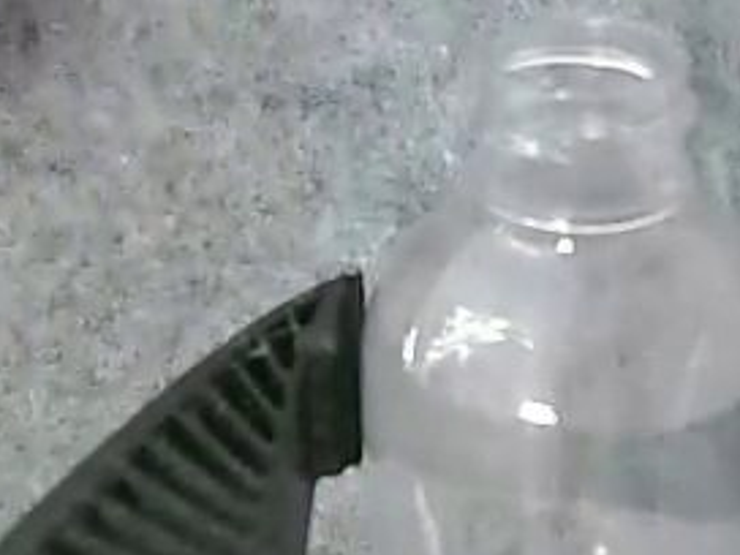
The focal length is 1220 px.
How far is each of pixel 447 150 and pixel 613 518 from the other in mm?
81

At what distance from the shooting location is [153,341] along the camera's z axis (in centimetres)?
20.2

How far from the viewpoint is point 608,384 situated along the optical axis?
13.8cm

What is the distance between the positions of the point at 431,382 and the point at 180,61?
0.093m

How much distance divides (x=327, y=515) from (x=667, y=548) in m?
0.064

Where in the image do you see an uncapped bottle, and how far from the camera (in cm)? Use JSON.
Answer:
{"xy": [572, 401], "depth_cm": 13.9}

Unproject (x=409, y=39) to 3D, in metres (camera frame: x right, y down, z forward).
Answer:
(0.007, -0.041, 0.209)

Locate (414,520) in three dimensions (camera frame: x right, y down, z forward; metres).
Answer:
(0.005, 0.028, 0.148)

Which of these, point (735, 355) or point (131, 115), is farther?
point (131, 115)

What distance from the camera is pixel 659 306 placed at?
13.9cm

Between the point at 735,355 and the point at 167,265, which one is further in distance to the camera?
the point at 167,265

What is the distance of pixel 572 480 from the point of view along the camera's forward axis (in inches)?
5.55

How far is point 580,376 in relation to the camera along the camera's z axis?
0.454ft

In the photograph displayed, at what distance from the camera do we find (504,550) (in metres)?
0.146

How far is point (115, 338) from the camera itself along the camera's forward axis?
7.96 inches

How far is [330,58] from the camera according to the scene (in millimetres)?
209

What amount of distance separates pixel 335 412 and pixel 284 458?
0.015 meters
